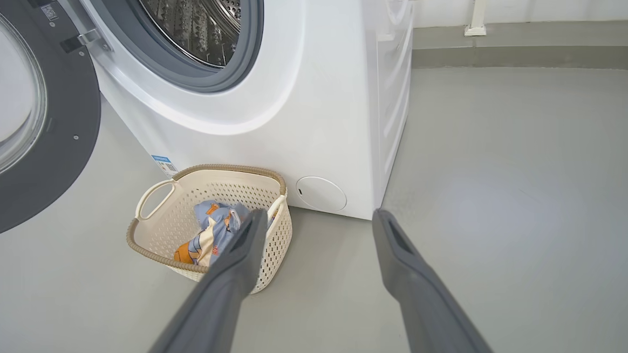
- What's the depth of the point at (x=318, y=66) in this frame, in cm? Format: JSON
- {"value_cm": 33.0}
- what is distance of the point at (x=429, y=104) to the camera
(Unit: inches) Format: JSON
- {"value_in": 32.0}
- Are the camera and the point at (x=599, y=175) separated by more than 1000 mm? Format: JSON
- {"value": false}
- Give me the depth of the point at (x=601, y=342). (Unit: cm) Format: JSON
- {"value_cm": 32.6}
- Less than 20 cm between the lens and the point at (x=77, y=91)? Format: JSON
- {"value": false}
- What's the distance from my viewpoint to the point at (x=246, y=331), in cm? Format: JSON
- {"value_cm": 43.1}
